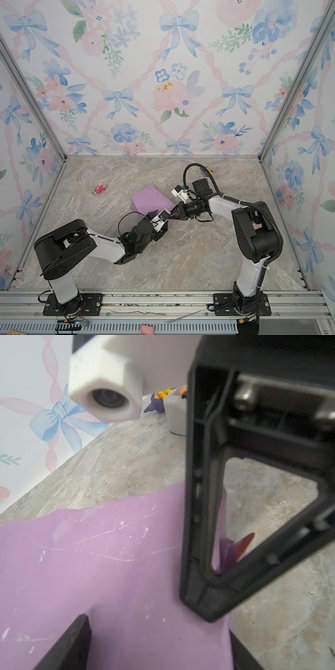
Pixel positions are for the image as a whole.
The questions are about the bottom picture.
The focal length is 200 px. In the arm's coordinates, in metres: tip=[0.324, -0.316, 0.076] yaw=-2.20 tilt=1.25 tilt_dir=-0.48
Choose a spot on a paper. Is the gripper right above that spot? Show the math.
Paper: pixel (88, 576)
Spot straight below the gripper: (148, 626)
Error right in the image: about -0.036 m
Error up in the image: about 0.027 m
Image right, in the arm's axes = (cos(yaw), sin(yaw)) = (cos(-2.20), sin(-2.20)) = (-0.589, -0.808)
Image up, in the arm's axes = (-sin(yaw), cos(yaw)) = (0.808, -0.589)
Move = error right * image right + error up * image up = -0.036 * (-0.589, -0.808) + 0.027 * (0.808, -0.589) = (0.043, 0.013) m
Goal = tip + move = (0.324, -0.316) + (0.043, 0.013) = (0.367, -0.303) m
Distance to move = sqrt(0.043^2 + 0.013^2) = 0.045 m
Lined up (within 0.02 m)? 0.045 >= 0.02, so no
